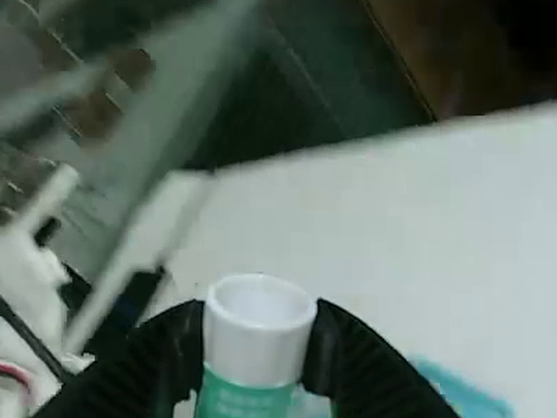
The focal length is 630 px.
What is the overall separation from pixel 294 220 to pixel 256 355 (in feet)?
1.553

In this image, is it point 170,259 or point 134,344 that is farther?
point 170,259

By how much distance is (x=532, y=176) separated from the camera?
461 millimetres

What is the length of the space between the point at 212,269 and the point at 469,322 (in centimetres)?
28.1

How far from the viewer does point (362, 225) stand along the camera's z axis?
532 millimetres

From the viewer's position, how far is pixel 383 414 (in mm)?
98

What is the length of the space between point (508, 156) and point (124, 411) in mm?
445

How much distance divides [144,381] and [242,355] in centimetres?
2.2

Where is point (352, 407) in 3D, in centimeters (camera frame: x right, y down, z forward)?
(1.2, 3.2, 10.0)

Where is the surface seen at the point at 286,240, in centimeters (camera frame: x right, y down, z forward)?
(0.7, 2.9, 58.0)

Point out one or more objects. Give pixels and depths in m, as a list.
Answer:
- single glue stick (247,407): 0.125 m

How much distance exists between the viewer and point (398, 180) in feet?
1.781

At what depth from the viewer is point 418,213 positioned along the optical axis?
50.3cm

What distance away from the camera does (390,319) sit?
44.8 centimetres

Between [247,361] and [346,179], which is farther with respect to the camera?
[346,179]

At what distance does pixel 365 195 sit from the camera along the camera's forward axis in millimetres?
555

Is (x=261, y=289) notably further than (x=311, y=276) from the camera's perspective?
No

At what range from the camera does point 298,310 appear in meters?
0.127
